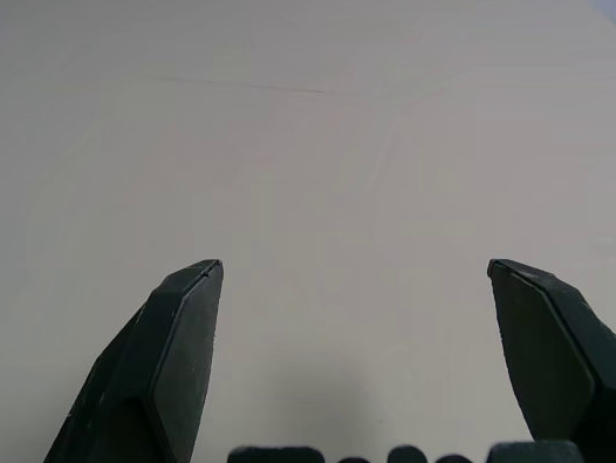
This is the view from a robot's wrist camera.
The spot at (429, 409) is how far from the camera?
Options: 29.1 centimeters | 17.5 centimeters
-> 17.5 centimeters
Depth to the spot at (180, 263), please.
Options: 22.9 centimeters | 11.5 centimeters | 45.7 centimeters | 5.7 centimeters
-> 22.9 centimeters
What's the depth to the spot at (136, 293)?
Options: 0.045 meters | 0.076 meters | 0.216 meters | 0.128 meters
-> 0.216 meters
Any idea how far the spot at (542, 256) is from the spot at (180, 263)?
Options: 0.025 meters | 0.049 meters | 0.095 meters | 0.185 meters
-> 0.185 meters
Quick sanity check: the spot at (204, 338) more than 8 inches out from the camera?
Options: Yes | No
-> No
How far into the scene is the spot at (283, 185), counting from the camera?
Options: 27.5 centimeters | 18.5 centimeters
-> 27.5 centimeters
